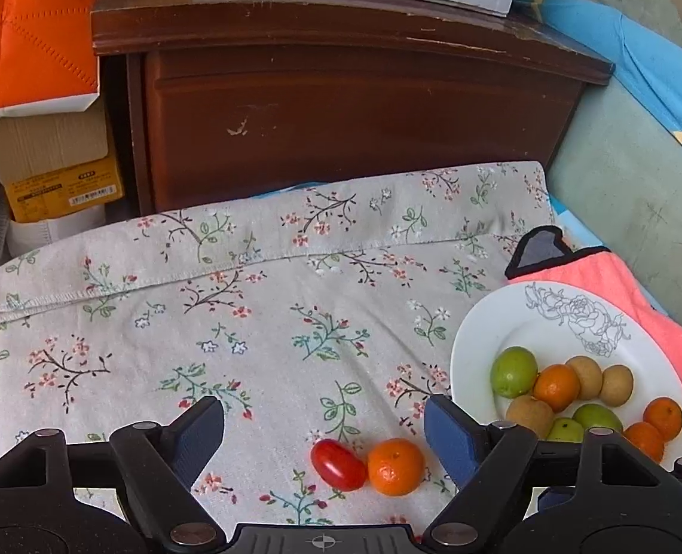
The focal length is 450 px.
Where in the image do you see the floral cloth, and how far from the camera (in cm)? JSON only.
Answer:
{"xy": [204, 302], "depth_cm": 28.1}

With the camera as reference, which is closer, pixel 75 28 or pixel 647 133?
pixel 75 28

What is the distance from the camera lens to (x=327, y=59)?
283 millimetres

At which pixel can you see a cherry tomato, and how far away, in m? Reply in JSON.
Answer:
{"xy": [337, 465], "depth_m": 0.200}

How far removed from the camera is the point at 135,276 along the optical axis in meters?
0.274

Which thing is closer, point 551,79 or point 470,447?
point 470,447

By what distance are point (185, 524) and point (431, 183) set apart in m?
0.346

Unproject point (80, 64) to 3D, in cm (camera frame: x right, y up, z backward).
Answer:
(-20.2, 17.1, -27.8)

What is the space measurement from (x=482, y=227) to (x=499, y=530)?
36.0 centimetres

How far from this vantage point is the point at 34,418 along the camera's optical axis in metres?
0.195

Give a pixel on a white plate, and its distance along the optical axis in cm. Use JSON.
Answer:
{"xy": [533, 314], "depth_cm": 30.4}

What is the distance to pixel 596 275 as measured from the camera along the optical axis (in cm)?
33.1

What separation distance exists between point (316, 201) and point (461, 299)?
0.422 feet

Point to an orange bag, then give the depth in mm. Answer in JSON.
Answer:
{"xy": [2, 3], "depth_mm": 226}

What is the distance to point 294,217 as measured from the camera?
316mm

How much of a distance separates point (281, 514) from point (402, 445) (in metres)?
0.068

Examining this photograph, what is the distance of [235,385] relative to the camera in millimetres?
237

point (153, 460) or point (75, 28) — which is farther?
point (75, 28)

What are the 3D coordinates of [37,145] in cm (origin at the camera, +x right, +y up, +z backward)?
(-27.9, 12.6, -33.1)

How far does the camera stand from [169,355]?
246mm

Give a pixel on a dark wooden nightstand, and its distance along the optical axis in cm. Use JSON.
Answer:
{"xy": [355, 122], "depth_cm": 33.2}

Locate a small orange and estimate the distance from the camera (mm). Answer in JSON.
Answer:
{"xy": [395, 467], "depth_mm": 196}

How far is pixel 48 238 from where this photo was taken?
0.404 m
